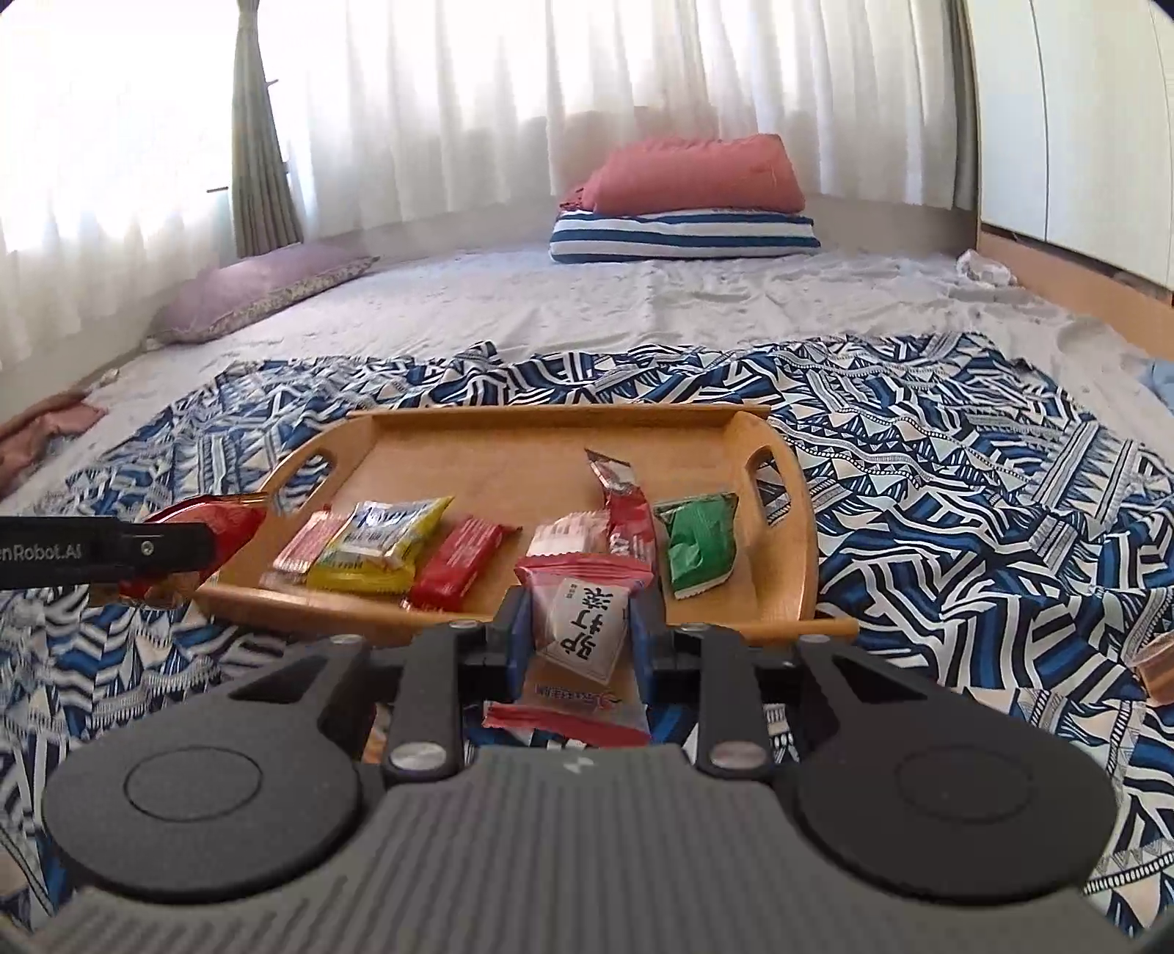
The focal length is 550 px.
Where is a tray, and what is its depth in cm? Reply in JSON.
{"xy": [511, 465], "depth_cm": 41.5}
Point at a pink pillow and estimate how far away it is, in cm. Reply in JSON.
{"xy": [646, 177], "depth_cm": 118.0}
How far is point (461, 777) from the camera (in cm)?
5.3
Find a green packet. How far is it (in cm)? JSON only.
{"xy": [703, 548], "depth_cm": 28.4}
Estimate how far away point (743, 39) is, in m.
1.181
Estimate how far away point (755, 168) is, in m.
1.128
